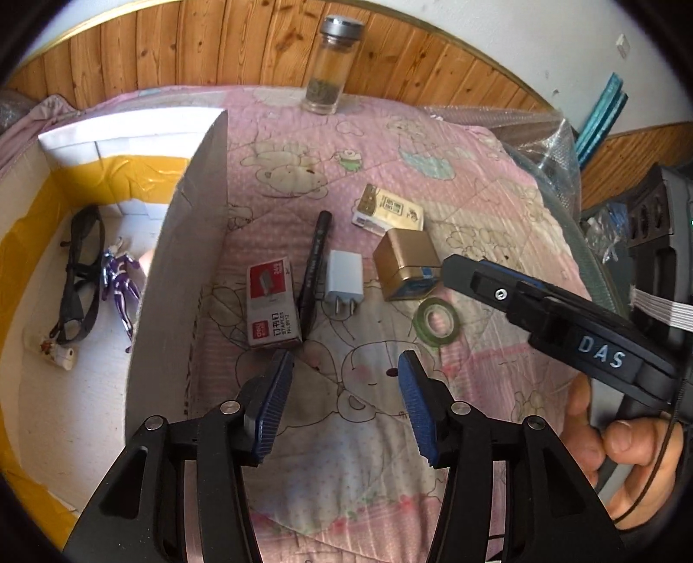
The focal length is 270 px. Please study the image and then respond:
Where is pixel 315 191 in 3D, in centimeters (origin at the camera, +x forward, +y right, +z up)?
(28.7, -3.2, 10.8)

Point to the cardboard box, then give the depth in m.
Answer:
(191, 243), 0.134 m

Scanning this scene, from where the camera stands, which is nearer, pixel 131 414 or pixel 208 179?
pixel 131 414

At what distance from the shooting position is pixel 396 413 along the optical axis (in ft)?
0.640

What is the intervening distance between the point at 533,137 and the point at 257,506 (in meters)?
1.026

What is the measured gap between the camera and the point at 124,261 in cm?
17.5

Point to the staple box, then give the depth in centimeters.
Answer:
(273, 299), 19.3 centimeters

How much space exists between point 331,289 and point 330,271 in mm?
17

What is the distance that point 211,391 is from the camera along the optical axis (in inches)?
6.53

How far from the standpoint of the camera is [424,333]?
238mm

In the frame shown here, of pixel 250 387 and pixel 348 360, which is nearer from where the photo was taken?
pixel 250 387

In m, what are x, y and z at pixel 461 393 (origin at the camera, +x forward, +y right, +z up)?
(0.218, 0.110, -0.099)

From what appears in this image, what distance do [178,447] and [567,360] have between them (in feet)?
0.437

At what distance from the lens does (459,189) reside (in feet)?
1.265

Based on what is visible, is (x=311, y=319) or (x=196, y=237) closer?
(x=196, y=237)

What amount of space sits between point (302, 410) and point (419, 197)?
0.297 m

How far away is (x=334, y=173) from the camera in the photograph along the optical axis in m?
0.314

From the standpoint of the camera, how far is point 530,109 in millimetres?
518

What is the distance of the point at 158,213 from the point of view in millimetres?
211
